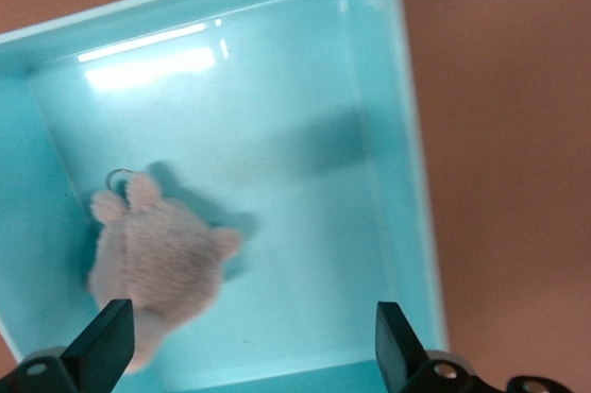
> If the pinkish plush toy were slid straight up to the top edge of the photo, would it still be in the left half?
yes
> Does the pinkish plush toy fall inside the left half of the frame?
yes
> For a grab at the centre of this view, which way should the robot correct to get the container at pixel (405, 175), right or left?
right
> A person stands in front of the camera, facing it. Which of their hands, left or right, is nearer to the container at pixel (405, 175)?
left
